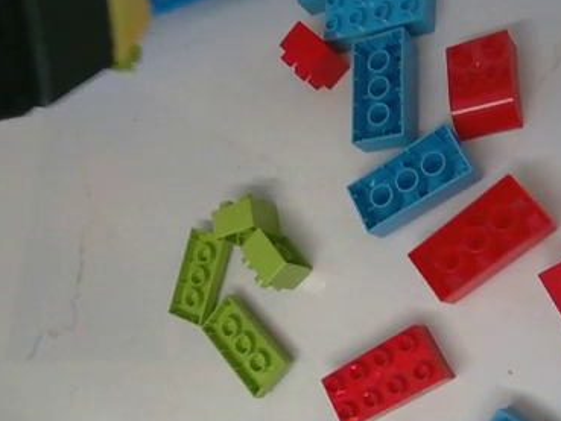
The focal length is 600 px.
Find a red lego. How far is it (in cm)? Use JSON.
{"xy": [386, 374], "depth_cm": 31.7}
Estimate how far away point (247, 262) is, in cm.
37.1
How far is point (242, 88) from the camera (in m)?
0.429
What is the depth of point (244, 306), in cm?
39.6
